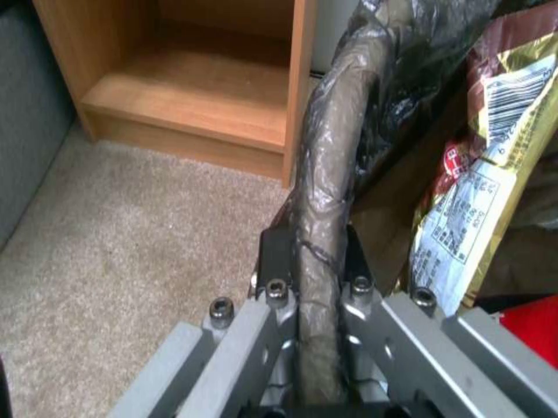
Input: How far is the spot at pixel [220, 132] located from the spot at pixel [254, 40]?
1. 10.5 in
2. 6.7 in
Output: 1
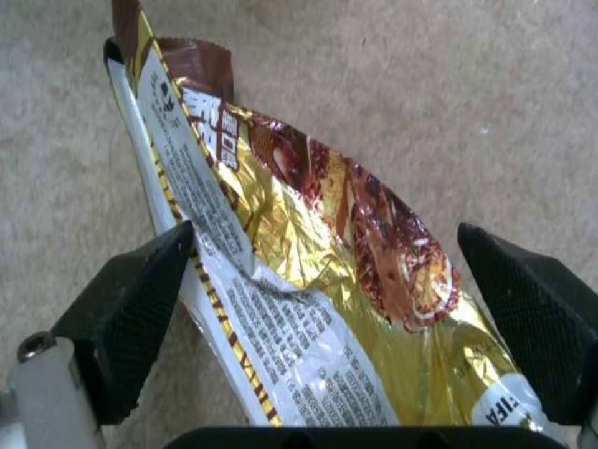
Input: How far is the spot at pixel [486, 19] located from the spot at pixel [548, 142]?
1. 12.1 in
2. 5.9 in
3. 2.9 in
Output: 3
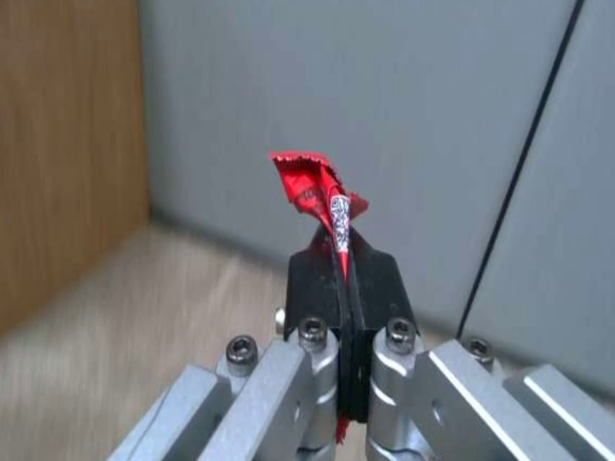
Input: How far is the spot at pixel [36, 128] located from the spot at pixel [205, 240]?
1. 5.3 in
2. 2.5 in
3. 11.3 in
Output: 3
